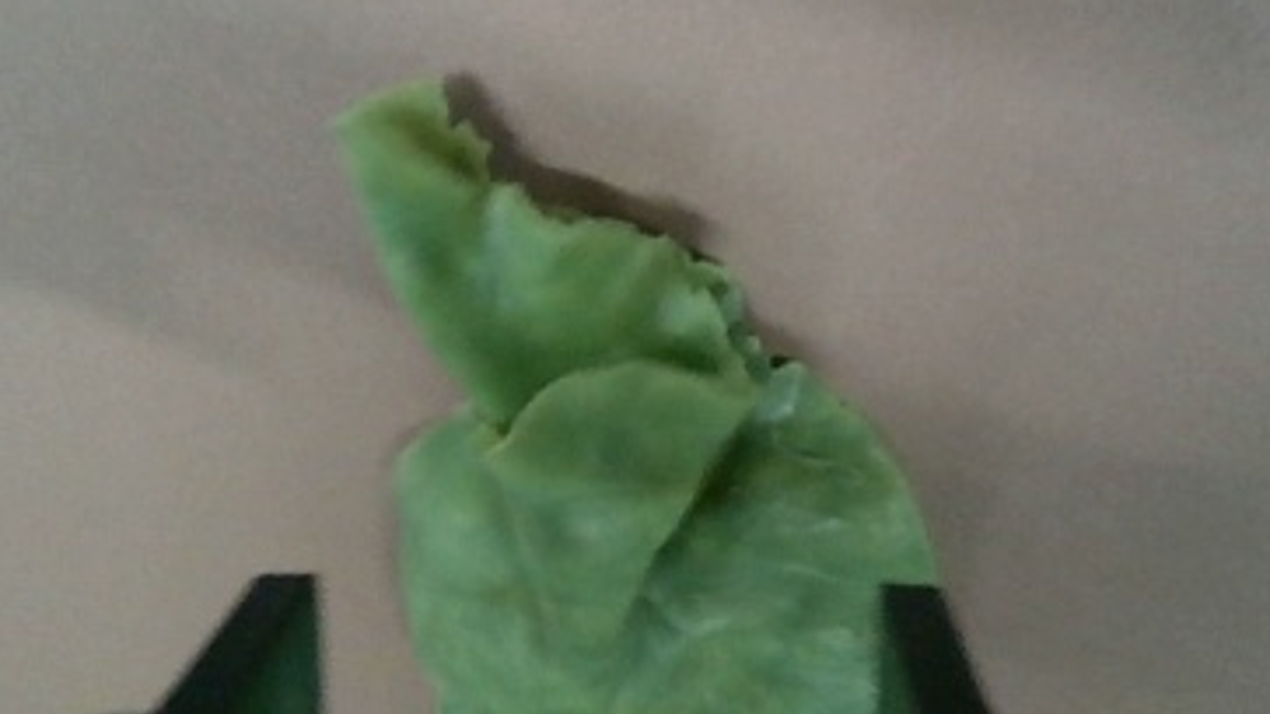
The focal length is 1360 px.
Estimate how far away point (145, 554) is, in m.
0.24
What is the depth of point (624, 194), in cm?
20.4
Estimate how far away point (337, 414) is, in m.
0.22
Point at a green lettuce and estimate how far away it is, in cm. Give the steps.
Location: (652, 530)
Edge pixels: (401, 503), (876, 437)
Span in the image = √((876 − 401)² + (503 − 437)²) = 480 px
Actual span ≈ 7.7 cm
Depth = focal length × actual span ÷ span in the image = 1360 × 7.7 ÷ 480 = 21.8 cm
